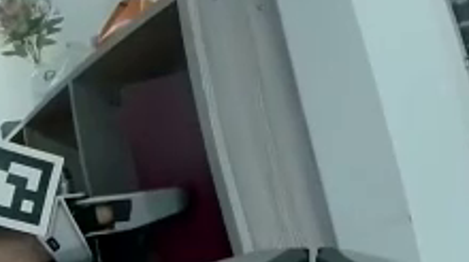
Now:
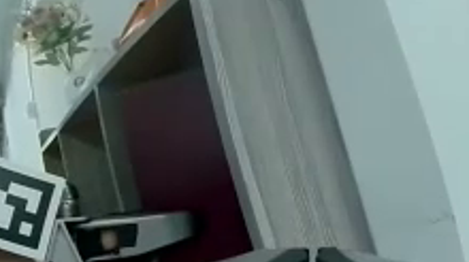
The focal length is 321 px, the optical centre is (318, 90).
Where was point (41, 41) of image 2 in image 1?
[10, 31]
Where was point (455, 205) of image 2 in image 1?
[413, 208]
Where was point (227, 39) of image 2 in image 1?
[211, 48]
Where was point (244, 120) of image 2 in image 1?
[225, 125]
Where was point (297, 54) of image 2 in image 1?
[273, 64]
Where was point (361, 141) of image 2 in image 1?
[329, 147]
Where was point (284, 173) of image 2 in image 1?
[260, 175]
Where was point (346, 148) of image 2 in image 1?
[315, 153]
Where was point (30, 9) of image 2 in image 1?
out of view
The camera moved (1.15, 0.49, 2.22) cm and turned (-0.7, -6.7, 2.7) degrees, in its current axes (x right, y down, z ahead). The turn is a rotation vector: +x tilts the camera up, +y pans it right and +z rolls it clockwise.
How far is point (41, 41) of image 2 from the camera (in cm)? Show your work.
In image 1: (10, 31)
Lens distortion: too large to triangulate
Depth ≈ 57.8 cm
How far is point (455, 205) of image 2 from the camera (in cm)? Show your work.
In image 1: (413, 208)
Lens distortion: too large to triangulate
Depth ≈ 26.1 cm
